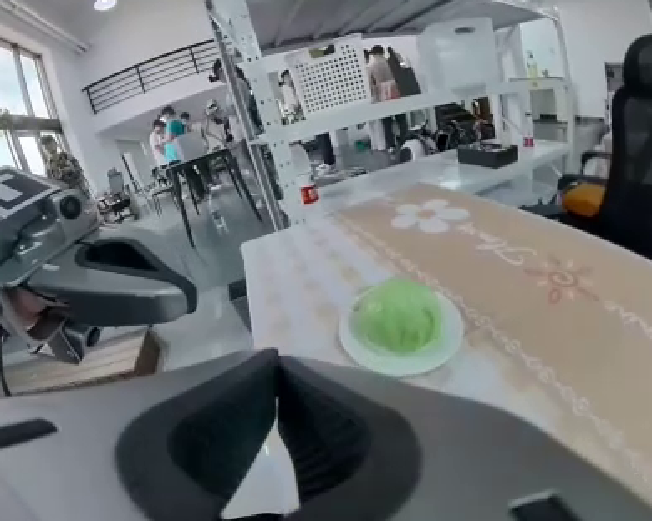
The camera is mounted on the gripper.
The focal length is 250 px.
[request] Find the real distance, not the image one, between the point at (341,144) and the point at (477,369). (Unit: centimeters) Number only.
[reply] 443.3
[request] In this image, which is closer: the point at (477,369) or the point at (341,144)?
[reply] point at (477,369)
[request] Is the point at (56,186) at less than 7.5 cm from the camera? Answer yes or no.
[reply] no
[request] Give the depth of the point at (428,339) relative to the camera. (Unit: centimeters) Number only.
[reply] 28.3
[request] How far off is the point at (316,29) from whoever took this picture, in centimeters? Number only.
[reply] 88.5
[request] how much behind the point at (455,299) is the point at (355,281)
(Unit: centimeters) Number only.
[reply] 8.7
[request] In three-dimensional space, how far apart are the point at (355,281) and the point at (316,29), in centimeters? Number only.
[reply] 117.9
